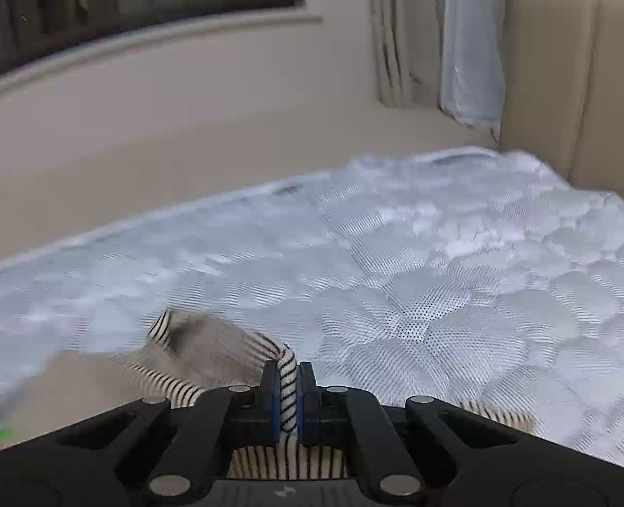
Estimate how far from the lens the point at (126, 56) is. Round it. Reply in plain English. The camera sees the point at (126, 56) at a depth of 1.00 meters.
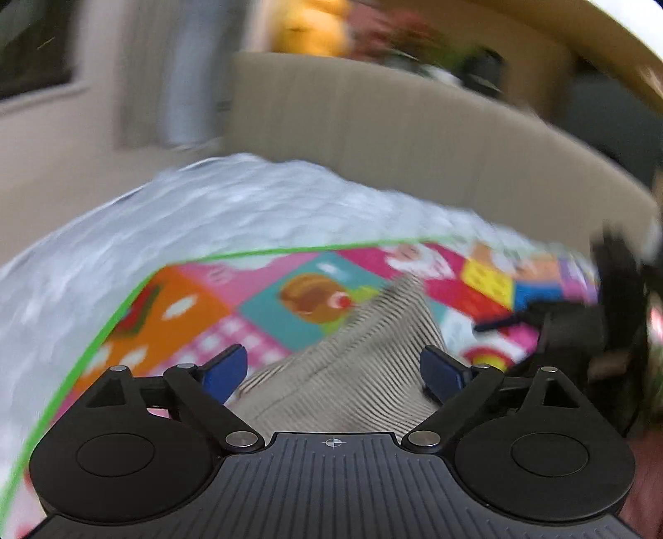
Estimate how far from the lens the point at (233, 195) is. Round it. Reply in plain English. The camera sees the point at (233, 195) at a depth of 0.57 meters.
